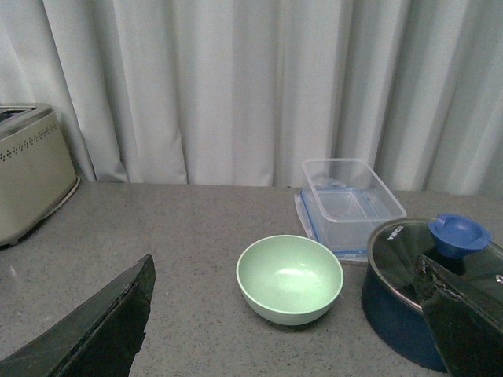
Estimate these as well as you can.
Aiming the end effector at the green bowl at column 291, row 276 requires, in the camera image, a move down.
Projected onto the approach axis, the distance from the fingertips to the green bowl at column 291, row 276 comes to 0.250 m.
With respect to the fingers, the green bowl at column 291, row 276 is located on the right.
